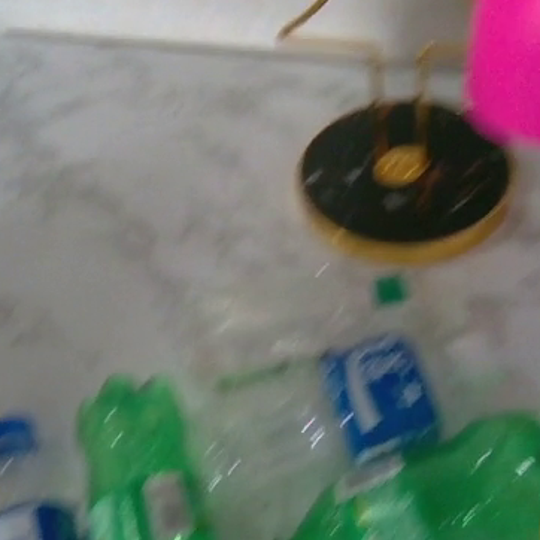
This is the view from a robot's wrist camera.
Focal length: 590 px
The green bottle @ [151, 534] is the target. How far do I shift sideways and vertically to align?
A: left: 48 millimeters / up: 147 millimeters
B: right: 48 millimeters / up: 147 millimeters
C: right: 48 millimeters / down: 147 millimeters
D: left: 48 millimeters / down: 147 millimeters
D: left: 48 millimeters / down: 147 millimeters
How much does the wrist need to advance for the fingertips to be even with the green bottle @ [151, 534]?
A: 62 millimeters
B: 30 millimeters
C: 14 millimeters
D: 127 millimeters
D: 127 millimeters
